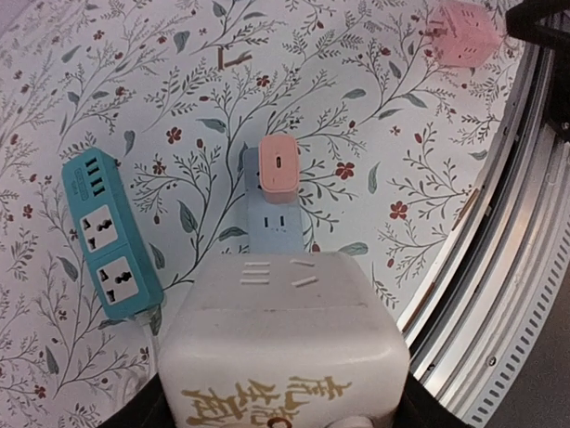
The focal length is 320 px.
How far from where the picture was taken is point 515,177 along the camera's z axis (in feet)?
0.96

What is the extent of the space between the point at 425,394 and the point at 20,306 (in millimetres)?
391

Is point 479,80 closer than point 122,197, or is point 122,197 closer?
point 122,197

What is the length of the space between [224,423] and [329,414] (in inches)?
0.95

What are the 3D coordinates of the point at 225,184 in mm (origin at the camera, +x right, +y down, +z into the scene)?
(-55, -27, 285)

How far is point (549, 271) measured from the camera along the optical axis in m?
0.27

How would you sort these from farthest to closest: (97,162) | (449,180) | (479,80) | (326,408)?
(479,80), (449,180), (97,162), (326,408)

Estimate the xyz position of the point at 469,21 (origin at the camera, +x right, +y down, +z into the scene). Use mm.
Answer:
(199, -205, 256)

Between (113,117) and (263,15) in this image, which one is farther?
(263,15)

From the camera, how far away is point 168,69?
30.4 centimetres

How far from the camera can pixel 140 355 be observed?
259 mm

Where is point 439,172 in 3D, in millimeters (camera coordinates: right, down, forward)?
(155, -41, 290)

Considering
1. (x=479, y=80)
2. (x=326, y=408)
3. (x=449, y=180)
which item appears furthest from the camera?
(x=479, y=80)

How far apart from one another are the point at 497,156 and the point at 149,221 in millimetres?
387

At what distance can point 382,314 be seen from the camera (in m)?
0.07

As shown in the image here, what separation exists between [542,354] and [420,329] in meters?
0.17

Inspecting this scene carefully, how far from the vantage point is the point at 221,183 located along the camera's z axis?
285 millimetres

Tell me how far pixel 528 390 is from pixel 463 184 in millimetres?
257

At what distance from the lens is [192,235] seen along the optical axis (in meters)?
0.28

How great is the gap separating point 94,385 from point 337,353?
0.32m

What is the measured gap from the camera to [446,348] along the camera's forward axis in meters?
0.26

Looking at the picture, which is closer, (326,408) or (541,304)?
(326,408)

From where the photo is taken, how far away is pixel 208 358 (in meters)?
0.06
